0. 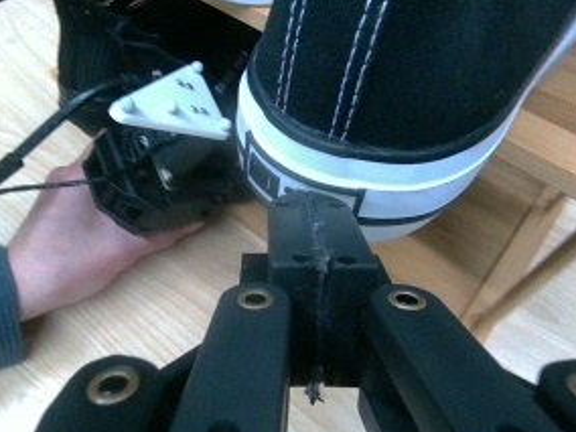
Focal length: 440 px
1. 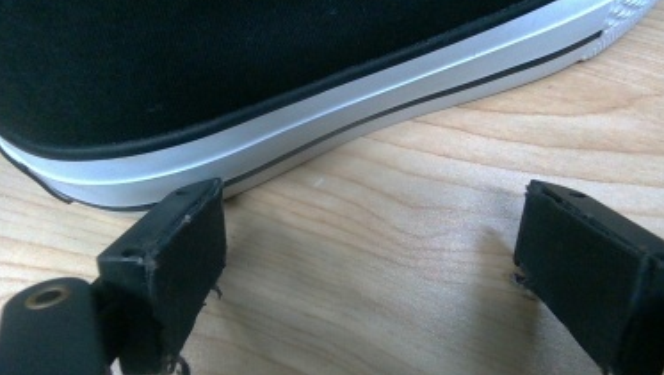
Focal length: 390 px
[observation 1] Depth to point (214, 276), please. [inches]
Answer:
3.2
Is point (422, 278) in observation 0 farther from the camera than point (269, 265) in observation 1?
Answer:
Yes
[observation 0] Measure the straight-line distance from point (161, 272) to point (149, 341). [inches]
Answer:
2.1
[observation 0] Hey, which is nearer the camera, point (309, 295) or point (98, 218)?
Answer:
point (309, 295)
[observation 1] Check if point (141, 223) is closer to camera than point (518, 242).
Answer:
Yes
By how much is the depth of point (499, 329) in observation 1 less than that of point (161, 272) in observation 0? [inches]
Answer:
9.2
